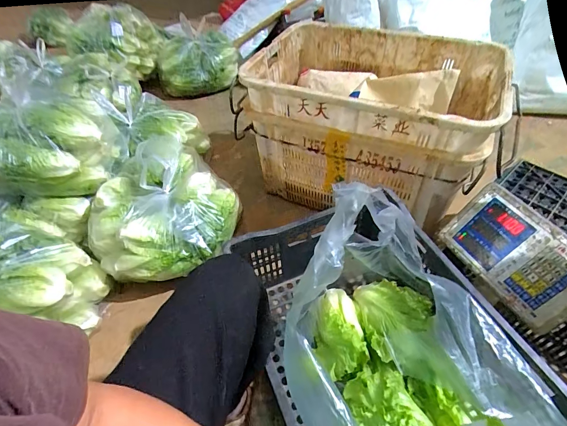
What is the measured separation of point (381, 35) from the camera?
104.0 cm

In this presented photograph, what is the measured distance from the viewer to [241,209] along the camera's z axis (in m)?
1.084

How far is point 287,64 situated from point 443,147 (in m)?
0.624

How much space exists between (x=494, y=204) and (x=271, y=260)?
0.468 metres

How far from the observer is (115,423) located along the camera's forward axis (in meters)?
0.311

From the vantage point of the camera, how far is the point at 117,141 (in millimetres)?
1085

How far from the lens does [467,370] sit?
0.491 meters

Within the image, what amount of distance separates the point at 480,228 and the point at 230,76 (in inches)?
52.83

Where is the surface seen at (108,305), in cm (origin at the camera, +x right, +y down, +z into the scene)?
(-49.4, 26.0, 92.3)

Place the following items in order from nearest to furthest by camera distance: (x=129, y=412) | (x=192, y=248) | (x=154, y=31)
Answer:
1. (x=129, y=412)
2. (x=192, y=248)
3. (x=154, y=31)

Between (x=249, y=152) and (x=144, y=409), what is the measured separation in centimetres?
106.9

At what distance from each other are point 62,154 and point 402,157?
0.912 metres

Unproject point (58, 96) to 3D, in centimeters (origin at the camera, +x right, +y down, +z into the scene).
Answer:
(-67.7, -35.1, 98.5)

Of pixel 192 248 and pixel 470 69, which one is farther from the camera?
pixel 470 69

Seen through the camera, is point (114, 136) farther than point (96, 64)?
No

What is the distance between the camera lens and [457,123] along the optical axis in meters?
0.702

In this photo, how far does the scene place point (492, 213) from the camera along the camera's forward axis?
24.45 inches

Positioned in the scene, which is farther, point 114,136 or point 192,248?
point 114,136

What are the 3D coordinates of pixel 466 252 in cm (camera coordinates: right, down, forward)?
(34.6, 7.4, 62.0)

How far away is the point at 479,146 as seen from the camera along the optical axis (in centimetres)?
76.0

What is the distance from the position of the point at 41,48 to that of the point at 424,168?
175.4 cm

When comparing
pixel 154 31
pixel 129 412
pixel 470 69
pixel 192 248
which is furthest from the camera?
pixel 154 31

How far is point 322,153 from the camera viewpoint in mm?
938
